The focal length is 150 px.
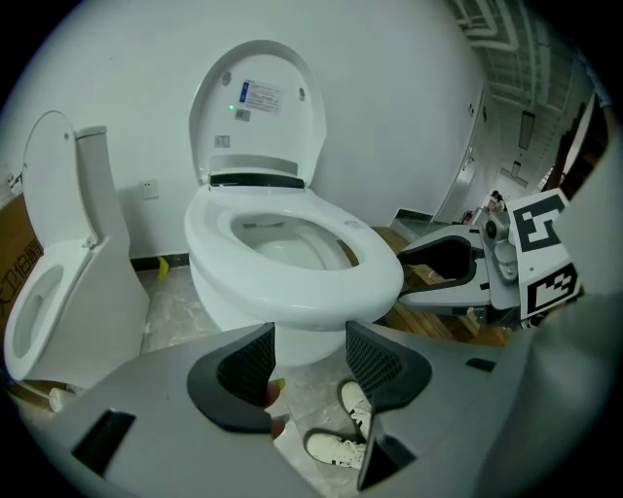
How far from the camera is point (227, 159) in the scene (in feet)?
1.275

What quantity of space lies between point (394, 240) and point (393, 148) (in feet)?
2.146

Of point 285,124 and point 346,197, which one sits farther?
point 346,197

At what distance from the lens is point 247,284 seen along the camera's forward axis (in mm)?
116

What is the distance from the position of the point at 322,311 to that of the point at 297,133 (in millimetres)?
588

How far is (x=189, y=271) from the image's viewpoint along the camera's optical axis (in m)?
0.670

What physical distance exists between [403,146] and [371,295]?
1.127 m

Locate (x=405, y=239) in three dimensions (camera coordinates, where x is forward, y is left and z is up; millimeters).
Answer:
(1102, -793, 89)

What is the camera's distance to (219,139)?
1.133 feet

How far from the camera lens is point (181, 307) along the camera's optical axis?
0.514 meters

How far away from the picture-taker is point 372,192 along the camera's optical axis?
3.002 ft

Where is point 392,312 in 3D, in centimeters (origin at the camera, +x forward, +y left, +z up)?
(61.0, -38.8, -29.5)

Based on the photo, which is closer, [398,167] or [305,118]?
[305,118]

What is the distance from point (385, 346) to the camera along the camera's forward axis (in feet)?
0.217

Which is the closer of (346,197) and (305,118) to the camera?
(305,118)

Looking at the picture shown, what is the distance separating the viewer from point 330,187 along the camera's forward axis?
77.6cm

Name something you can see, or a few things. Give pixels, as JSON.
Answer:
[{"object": "lid", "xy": [258, 104]}]

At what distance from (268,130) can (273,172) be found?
154 mm
